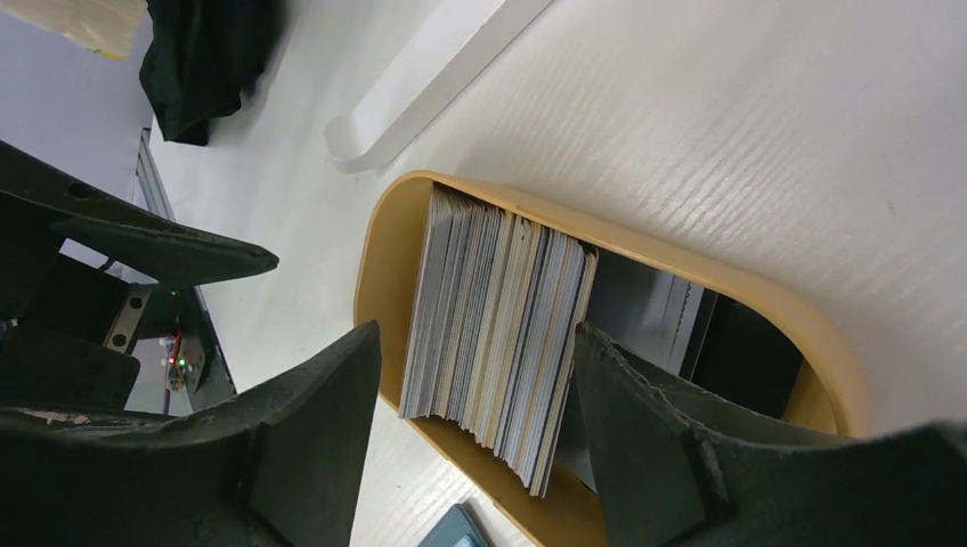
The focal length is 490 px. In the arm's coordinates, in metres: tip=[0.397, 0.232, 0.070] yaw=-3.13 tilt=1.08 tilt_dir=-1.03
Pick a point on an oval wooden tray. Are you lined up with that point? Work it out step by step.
Oval wooden tray: pixel (376, 263)
Where the gripper would land if lowered vertically: (522, 324)
Gap right in the image ≈ -0.072 m
Gap up in the image ≈ 0.020 m
Image right, in the arm's axes = (cos(yaw), sin(yaw)) = (cos(-3.13), sin(-3.13)) = (-1.000, -0.012)
Image up, in the arm's axes = (-sin(yaw), cos(yaw)) = (0.012, -1.000)
Move = gap right × image right + gap up × image up = -0.072 × (-1.000, -0.012) + 0.020 × (0.012, -1.000) = (0.072, -0.019) m
New position = tip + move = (0.397, 0.232) + (0.072, -0.019) = (0.469, 0.213) m
Distance to move = √(0.072² + (-0.019)²) = 0.074 m
Lined up (within 0.02 m)? 0.074 ≥ 0.02, so no
